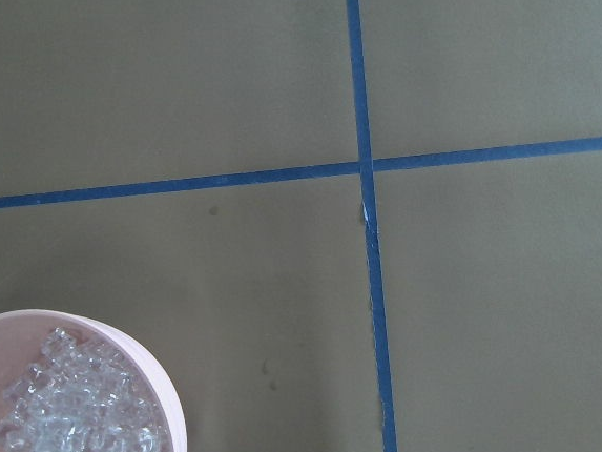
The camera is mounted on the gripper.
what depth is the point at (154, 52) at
Looks like 428 mm.
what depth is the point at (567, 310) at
Looks like 372 mm.
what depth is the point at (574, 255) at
Looks like 374 mm.
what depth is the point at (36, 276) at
Looks like 424 mm.
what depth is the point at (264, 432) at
Looks like 389 mm.
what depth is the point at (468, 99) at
Looks like 393 mm.
